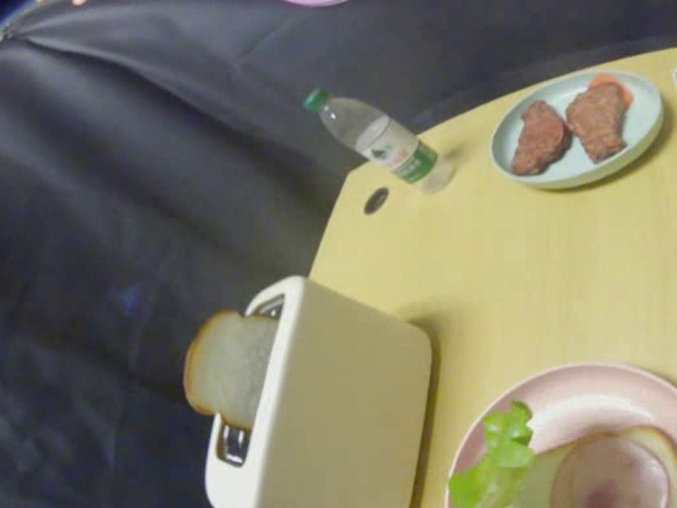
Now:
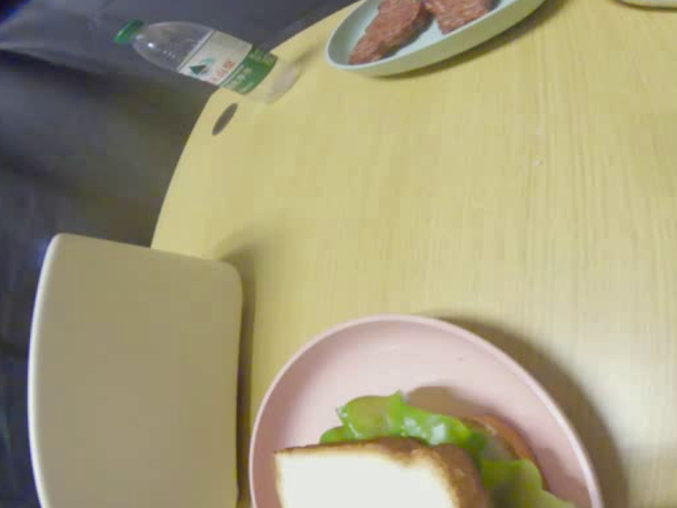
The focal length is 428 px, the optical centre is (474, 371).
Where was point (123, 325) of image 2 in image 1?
[345, 359]
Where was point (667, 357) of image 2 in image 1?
out of view
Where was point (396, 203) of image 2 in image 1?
[567, 292]
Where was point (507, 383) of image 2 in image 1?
[660, 410]
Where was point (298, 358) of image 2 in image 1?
[503, 396]
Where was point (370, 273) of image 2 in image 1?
[549, 341]
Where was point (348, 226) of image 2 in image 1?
[527, 306]
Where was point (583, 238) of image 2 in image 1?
out of view
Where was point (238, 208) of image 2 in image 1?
[412, 283]
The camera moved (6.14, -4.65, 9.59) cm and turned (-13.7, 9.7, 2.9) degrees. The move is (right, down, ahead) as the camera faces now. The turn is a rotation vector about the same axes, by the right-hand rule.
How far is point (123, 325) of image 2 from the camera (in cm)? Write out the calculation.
Match in image 1: (345, 359)
Lens distortion: too large to triangulate
Depth by eye ≈ 20.0 cm
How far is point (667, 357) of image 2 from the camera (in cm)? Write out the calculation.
Match in image 1: out of view, so can't triangulate
Depth by eye ≈ 16.8 cm
